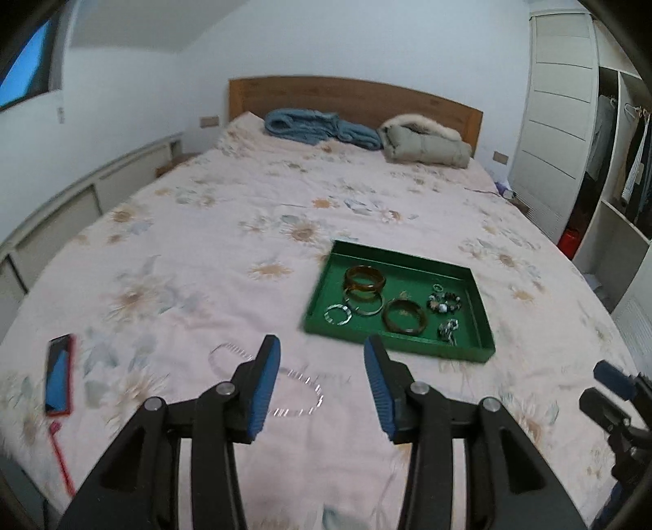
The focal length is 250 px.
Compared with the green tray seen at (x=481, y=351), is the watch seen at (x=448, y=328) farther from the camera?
Yep.
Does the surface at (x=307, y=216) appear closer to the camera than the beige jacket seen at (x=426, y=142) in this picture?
Yep.
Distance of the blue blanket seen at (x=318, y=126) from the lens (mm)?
1245 mm from the camera.
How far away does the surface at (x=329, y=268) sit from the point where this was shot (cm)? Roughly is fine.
48 cm, roughly.
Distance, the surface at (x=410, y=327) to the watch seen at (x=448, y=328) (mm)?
Best guess: 63 mm.
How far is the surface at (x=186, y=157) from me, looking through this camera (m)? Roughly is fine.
Depth: 1.61 m.
